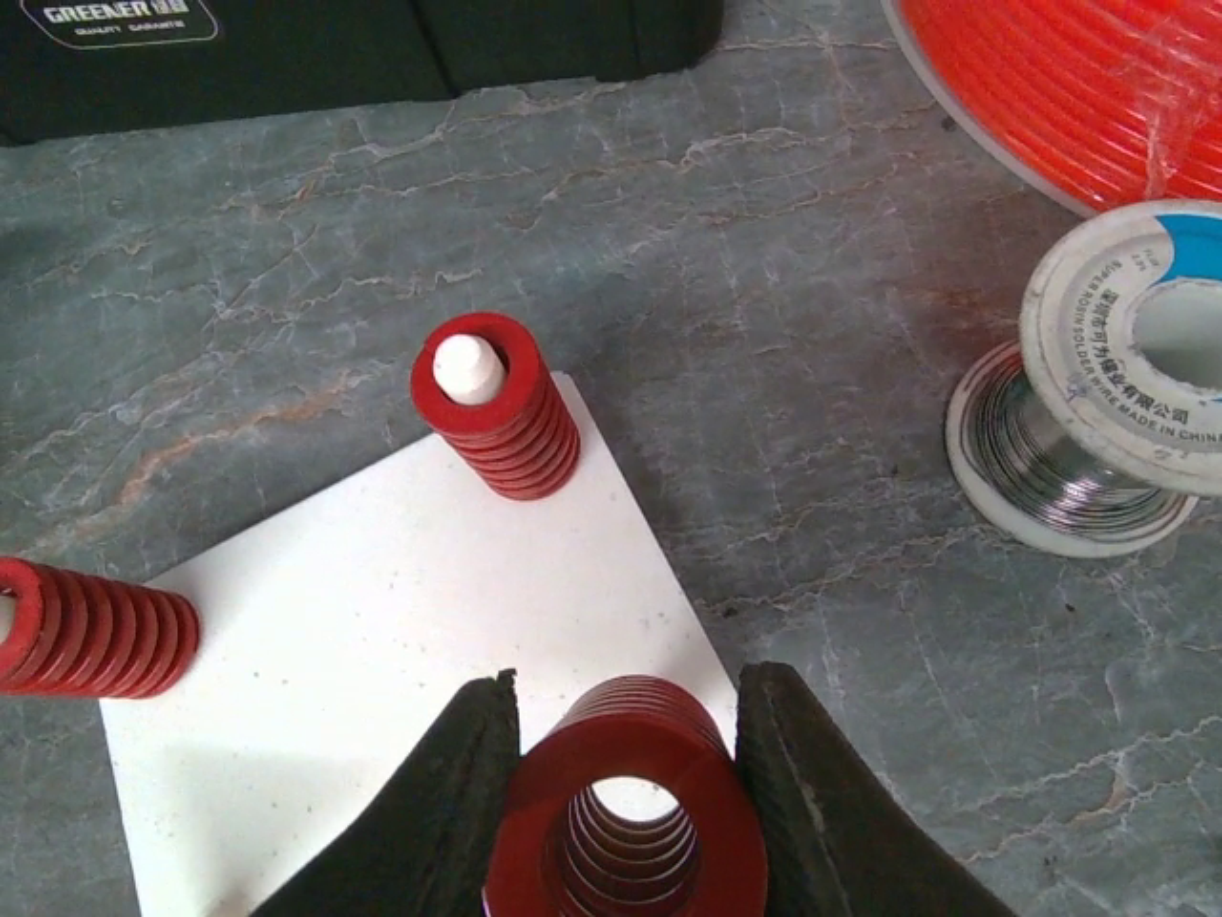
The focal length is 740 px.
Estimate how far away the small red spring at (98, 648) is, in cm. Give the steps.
Real size ≈ 3.0 cm
Endpoints: (97, 697), (100, 578)
Apparent size = sqrt((100 - 97)^2 + (697 - 578)^2) = 119 px
Depth = focal length * real size / apparent size = 740 * 3.0 / 119 = 18.7 cm
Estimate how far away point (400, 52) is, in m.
0.246
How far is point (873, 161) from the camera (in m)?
0.237
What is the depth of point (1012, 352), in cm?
20.5
